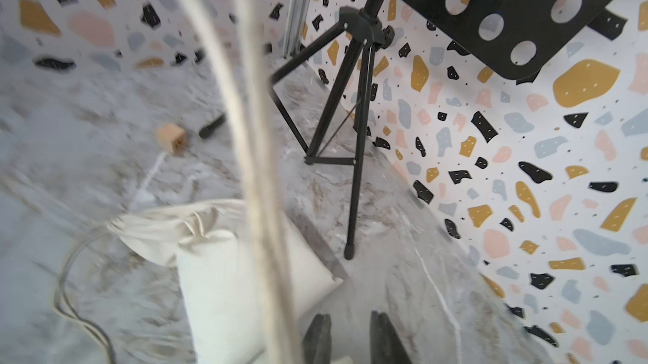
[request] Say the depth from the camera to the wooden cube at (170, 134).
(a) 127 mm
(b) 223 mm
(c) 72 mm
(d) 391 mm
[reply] d
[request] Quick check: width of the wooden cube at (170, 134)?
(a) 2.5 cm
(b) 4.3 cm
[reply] b
